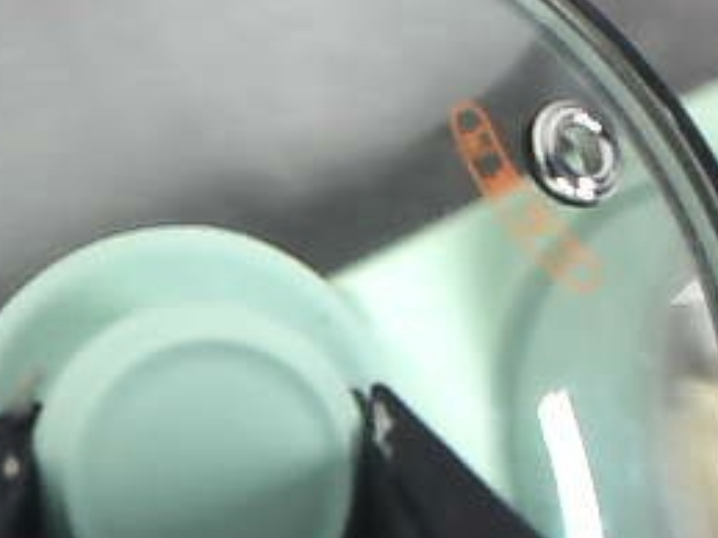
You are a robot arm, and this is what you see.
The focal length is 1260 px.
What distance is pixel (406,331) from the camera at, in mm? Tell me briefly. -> Roughly 238 millimeters from the viewpoint.
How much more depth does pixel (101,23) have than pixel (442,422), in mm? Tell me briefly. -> By about 167 millimeters.
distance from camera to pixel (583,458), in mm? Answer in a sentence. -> I'd estimate 205 millimeters.
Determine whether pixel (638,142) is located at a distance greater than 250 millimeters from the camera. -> No.
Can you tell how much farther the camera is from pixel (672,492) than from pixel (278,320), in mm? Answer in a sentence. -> Pixel (672,492) sits 83 millimeters further back.
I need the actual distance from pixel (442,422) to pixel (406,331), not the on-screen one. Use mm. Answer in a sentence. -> It comes to 22 millimeters.
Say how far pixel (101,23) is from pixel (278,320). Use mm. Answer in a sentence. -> It's about 298 millimeters.
